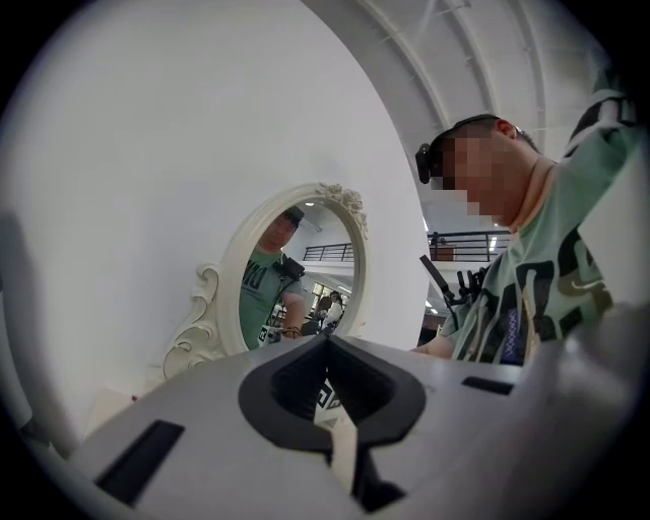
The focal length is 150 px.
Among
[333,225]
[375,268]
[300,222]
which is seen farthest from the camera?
[375,268]

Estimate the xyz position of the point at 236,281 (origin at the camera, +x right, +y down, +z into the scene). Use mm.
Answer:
(-194, 47, 305)

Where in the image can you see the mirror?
(295, 279)

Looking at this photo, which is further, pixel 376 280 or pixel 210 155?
pixel 376 280

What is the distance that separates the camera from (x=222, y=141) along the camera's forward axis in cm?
28.0

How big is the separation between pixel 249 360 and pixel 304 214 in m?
0.45

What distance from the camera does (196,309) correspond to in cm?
25.7

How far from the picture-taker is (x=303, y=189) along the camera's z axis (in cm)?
41.6

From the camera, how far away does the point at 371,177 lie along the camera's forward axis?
0.72 m

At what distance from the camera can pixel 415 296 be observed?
125.2cm

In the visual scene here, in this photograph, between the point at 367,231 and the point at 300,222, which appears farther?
the point at 367,231

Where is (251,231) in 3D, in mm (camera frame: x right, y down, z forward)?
(-169, -67, 327)

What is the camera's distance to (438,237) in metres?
3.87

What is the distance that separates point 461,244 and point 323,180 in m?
4.74

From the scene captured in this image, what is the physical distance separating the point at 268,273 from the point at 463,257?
15.328 ft

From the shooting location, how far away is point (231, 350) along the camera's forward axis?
289 mm

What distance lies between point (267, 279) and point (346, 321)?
1.216 ft

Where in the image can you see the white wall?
[152,151]

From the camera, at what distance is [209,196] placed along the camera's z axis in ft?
0.91
